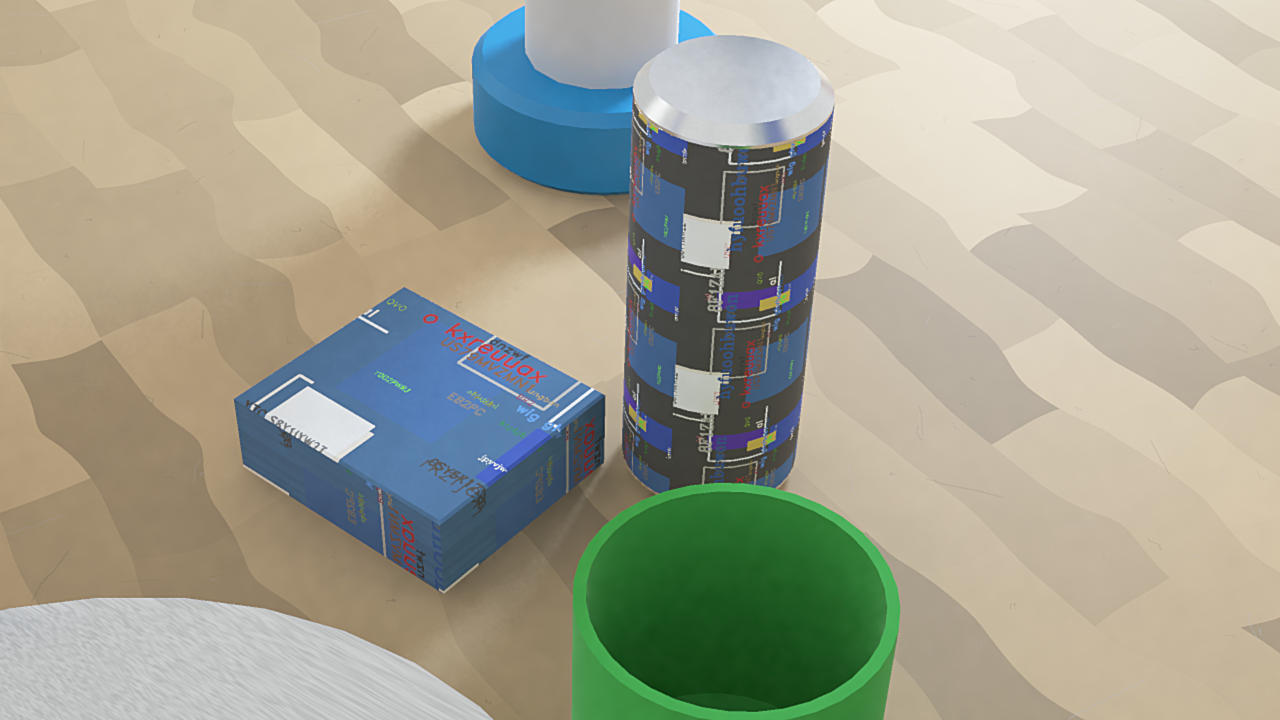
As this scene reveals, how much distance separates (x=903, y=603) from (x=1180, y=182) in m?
0.253

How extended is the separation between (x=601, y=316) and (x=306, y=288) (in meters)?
0.101

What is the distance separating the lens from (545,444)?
0.534 metres

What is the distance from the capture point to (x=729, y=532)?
0.456 m

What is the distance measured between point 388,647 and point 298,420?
73mm

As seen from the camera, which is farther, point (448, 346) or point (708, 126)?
point (448, 346)

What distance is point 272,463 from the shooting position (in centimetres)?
54.9

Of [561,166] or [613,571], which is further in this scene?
[561,166]

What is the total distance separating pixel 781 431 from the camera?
541mm

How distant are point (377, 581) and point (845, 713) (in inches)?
6.79

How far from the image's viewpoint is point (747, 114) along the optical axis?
0.473m

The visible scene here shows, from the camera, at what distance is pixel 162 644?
0.483 metres

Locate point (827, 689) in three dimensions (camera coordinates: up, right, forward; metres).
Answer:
(-0.083, 0.047, 0.472)

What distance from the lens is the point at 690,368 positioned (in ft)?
1.695

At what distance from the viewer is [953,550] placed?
0.544 metres

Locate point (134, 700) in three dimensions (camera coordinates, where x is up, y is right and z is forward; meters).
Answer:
(-0.087, -0.129, 0.475)

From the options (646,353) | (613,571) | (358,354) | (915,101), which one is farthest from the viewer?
(915,101)

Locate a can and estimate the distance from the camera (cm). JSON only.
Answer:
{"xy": [721, 259], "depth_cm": 49.2}
